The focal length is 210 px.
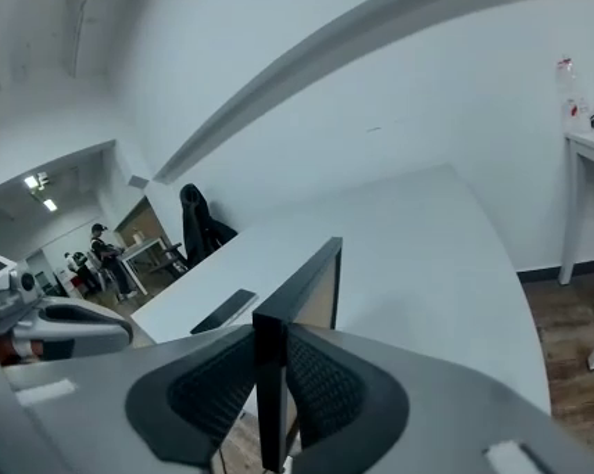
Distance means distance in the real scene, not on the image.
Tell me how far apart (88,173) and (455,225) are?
6670 mm

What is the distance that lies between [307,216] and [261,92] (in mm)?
847

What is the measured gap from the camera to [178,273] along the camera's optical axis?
1.421 meters

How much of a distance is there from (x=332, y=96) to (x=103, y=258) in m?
4.262

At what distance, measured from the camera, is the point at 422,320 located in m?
0.257

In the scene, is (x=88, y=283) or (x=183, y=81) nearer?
(x=183, y=81)

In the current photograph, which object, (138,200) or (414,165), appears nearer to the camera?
(414,165)

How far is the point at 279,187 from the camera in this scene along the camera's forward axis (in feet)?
4.573

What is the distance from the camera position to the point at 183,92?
46.49 inches

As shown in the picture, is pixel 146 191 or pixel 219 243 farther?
pixel 146 191

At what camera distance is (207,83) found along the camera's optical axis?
1.053m

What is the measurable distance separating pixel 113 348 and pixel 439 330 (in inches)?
13.99

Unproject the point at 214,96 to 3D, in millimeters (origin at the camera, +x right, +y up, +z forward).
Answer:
(-501, 881, 1082)

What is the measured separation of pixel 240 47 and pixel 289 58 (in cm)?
28.4

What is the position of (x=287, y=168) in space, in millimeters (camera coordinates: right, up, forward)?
(-53, 435, 1279)

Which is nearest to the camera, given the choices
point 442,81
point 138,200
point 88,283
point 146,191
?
point 442,81

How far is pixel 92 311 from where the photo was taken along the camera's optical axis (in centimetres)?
15.3

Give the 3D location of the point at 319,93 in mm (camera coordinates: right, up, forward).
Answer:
(131, 734, 941)

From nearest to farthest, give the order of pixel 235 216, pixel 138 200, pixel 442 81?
pixel 442 81 → pixel 235 216 → pixel 138 200

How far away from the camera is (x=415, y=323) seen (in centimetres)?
25.9

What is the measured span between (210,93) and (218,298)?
125.8 cm

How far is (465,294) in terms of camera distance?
0.257 meters

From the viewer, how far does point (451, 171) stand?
691mm
